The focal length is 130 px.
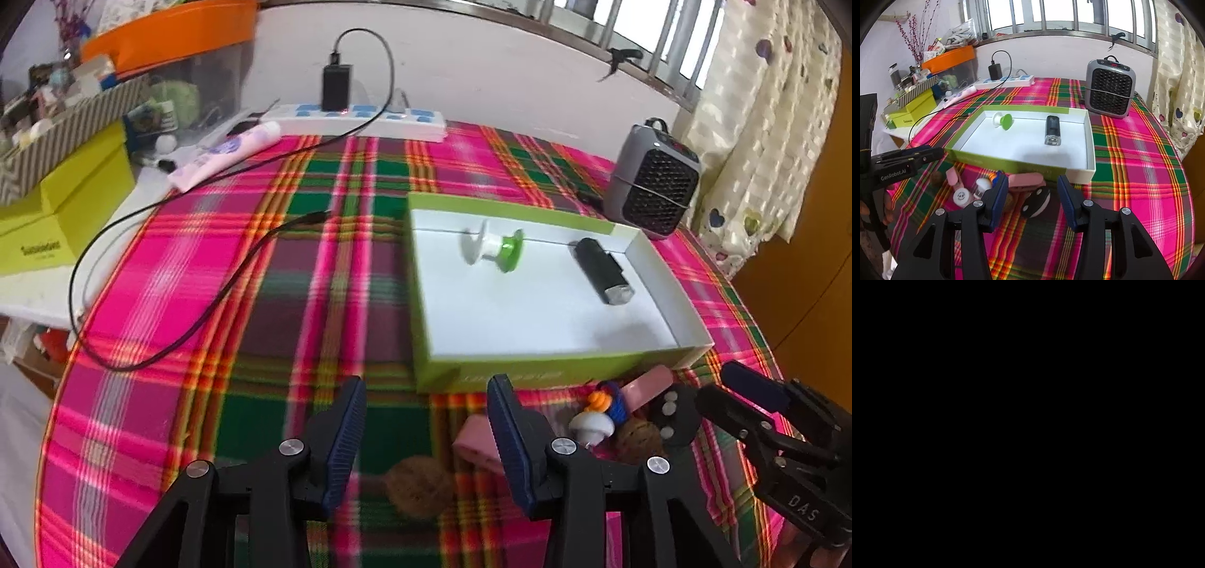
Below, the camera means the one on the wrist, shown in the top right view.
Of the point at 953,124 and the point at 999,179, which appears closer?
the point at 999,179

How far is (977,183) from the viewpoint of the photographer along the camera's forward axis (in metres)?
0.164

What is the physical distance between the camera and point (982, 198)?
0.272ft

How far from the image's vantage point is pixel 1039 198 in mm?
140

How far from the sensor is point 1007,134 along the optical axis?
0.846 feet

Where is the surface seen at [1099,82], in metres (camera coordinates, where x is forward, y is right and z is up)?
(0.233, 0.144, 0.131)

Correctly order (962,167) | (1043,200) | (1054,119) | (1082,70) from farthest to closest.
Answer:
(1082,70) → (1054,119) → (962,167) → (1043,200)

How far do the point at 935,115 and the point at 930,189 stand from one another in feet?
1.040

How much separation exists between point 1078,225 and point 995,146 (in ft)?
0.670

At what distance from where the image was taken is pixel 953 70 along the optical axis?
450mm

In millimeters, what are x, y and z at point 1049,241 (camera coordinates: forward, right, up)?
(122, 20, -112)

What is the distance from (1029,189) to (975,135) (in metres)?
0.174

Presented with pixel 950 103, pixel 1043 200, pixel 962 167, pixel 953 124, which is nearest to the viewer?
pixel 1043 200

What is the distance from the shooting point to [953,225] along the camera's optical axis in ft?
0.198

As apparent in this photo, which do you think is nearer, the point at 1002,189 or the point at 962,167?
the point at 1002,189

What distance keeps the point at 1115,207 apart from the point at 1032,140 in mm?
178

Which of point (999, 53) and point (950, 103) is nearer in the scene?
point (950, 103)

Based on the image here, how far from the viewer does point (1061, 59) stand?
19.20 inches

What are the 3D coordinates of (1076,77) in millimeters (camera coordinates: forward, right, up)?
(525, 206, 303)

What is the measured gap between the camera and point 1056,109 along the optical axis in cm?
25.7

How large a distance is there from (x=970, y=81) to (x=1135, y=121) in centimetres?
72.4

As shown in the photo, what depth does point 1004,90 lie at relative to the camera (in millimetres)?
438

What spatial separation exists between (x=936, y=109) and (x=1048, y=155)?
1.646 feet
